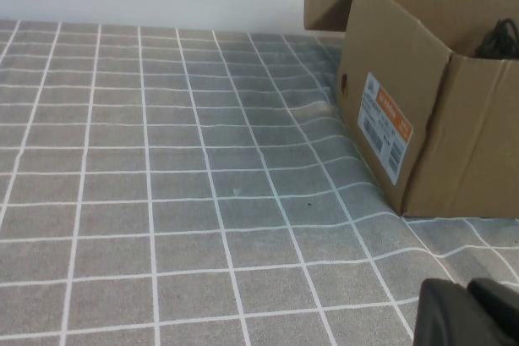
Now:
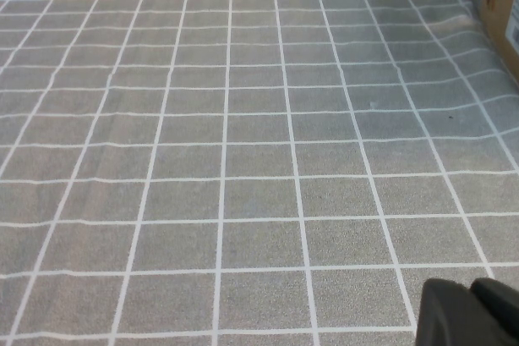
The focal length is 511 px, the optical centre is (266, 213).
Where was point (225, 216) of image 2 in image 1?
[69, 327]
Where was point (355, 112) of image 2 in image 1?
[218, 200]
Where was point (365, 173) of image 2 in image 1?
[226, 266]
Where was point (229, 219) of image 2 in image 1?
[74, 330]
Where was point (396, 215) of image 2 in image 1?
[256, 313]
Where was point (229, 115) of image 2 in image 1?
[83, 204]
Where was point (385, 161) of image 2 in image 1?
[247, 252]
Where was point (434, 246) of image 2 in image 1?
out of view
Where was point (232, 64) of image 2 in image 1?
[90, 146]
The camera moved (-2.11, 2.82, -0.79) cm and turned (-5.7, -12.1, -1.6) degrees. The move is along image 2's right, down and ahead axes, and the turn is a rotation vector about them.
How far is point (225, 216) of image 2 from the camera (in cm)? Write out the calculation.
Same point in image 1: (69, 327)
Lens distortion: small
Corrected for the turn = (69, 327) rotated by (5.7, 12.1, 1.6) degrees = (185, 266)
Parallax in y = 266 − 216 = 50 px
Pixels from centre = 266 − 213 = 53 px
Depth = (focal length × move down − pixels from centre × move ahead) / parallax = (511 × 2.82 − 53 × (-0.79)) / 50 = (1441.02 − (-41.87)) / 50 = 1482.89 / 50 = 29.7 cm
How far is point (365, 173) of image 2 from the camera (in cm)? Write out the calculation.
Same point in image 1: (226, 266)
Lens distortion: small
Corrected for the turn = (226, 266) rotated by (5.7, 12.1, 1.6) degrees = (334, 215)
Parallax in y = 215 − 173 = 42 px
Pixels from centre = 215 − 213 = 2 px
Depth = (focal length × move down − pixels from centre × move ahead) / parallax = (511 × 2.82 − 2 × (-0.79)) / 42 = (1441.02 − (-1.58)) / 42 = 1442.6 / 42 = 34.3 cm
